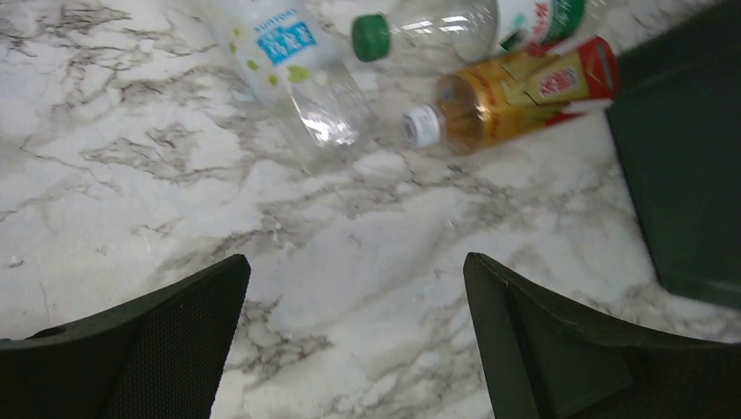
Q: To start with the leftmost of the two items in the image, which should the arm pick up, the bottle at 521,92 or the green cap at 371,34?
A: the green cap
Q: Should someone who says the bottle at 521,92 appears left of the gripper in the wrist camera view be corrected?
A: yes
